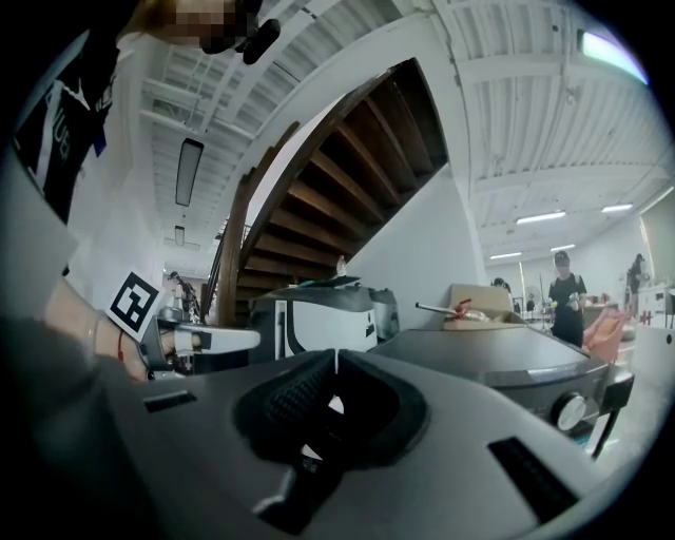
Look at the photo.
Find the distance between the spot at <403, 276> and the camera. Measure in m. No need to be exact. Its depth is about 1.74 m.
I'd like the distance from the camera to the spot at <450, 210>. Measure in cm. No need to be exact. Maybe 152 cm.
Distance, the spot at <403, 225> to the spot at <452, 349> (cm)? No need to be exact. Looks like 168 cm.
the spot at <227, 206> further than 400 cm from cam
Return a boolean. false
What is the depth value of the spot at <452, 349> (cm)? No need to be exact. Approximately 39 cm.
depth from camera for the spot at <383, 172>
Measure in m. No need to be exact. It's roughly 1.41 m from the lens.
